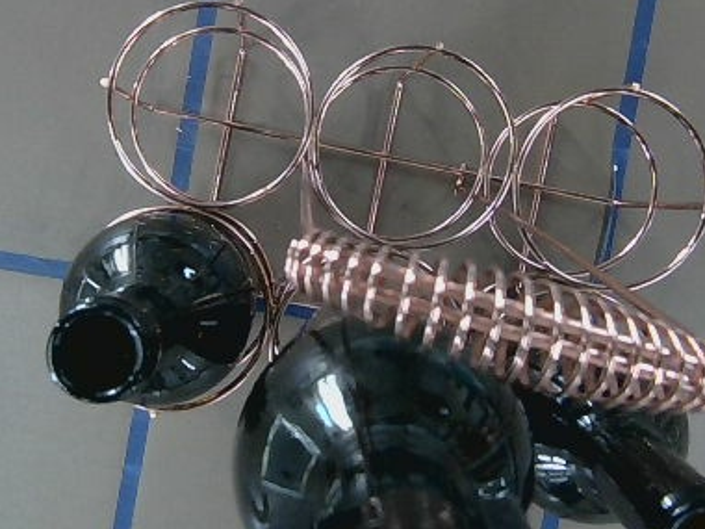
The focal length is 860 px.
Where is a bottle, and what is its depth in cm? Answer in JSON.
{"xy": [153, 331], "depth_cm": 22.3}
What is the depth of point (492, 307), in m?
0.155
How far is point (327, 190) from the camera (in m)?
0.469
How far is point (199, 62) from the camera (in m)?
0.464
